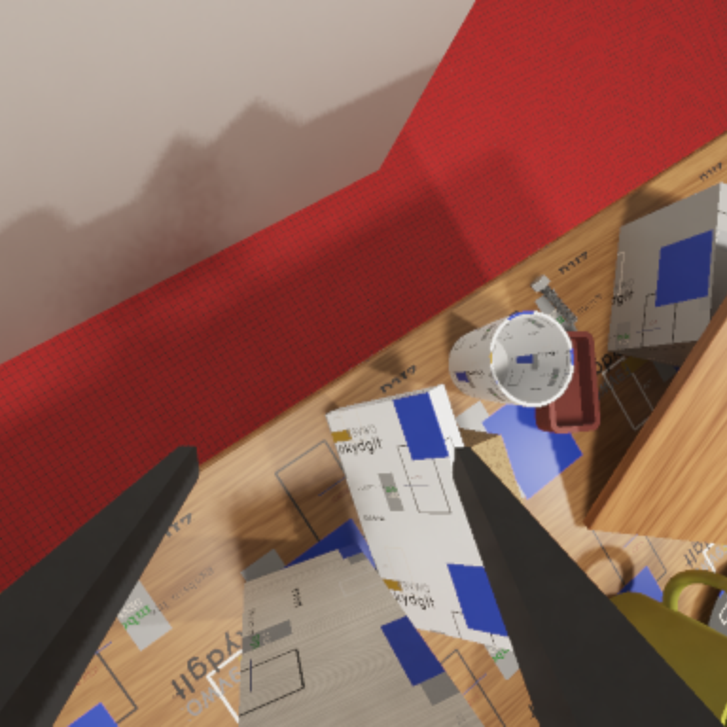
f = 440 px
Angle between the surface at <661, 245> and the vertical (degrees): 0 degrees
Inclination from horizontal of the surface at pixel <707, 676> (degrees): 90 degrees
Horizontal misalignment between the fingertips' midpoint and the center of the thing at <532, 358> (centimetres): 14.8 cm
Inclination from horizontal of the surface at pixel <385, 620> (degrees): 90 degrees
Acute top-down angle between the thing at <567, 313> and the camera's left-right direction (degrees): 44 degrees
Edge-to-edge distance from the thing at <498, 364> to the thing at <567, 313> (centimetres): 4.8 cm
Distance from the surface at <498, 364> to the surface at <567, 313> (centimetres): 7.0 cm
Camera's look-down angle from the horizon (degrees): 75 degrees
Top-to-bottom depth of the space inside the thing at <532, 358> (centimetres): 6.4 cm
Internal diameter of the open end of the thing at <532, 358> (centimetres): 5.5 cm
